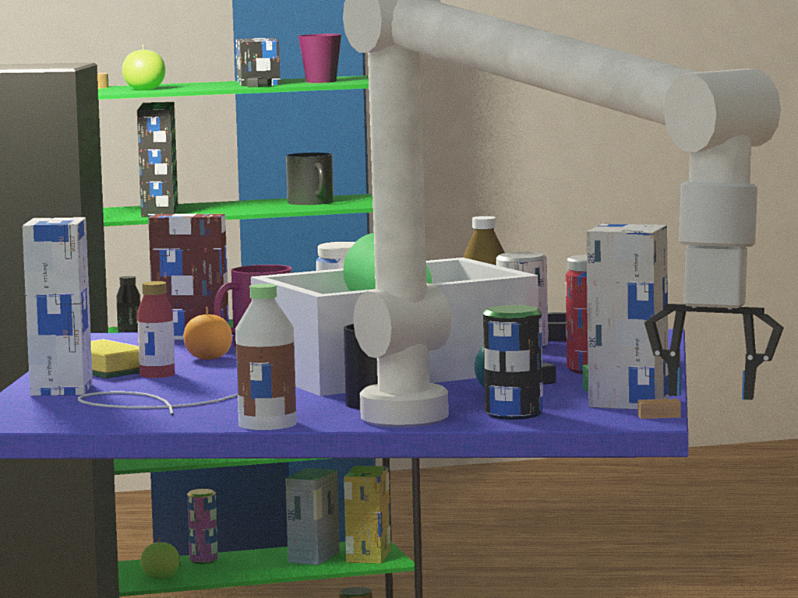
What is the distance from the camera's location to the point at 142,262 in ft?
21.408

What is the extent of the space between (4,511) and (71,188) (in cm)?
55.5

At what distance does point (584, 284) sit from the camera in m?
3.202

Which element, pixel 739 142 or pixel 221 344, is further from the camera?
pixel 221 344

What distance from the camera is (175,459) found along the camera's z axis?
477.1 cm

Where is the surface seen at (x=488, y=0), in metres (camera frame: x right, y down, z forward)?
(0.227, -0.759, 6.652)

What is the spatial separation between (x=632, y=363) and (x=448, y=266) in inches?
18.38

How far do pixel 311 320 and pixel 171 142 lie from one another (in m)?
1.586

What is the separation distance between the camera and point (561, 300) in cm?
681.3

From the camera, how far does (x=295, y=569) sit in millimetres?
4856

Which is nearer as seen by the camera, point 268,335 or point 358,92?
point 268,335

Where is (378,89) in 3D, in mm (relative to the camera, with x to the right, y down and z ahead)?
(-23, -231, 2898)

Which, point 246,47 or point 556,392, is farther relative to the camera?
point 246,47

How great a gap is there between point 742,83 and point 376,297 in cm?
58.9

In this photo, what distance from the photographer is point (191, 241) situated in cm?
353.5

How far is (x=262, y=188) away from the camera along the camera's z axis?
586.7 cm

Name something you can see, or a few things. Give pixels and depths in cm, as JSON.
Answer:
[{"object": "bottle", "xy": [156, 332], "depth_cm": 326.6}]

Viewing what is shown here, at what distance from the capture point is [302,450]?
291.7 cm
